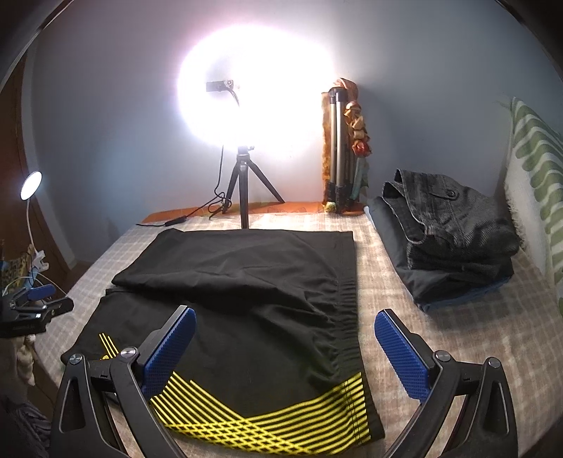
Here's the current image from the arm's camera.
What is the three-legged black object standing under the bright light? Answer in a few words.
A small tripod stand
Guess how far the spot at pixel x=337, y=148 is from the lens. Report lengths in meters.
about 0.436 m
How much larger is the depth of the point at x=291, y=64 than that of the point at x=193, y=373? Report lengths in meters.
about 0.179 m
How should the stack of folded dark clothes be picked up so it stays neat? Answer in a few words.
Support it from underneath
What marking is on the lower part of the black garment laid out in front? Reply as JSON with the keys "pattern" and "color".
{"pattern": "crossing stripes", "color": "yellow"}
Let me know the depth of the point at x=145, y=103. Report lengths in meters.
about 0.484 m
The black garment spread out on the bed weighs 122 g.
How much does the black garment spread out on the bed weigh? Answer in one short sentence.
The black garment weighs 122 g.
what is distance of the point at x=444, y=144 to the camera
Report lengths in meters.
about 0.427 m
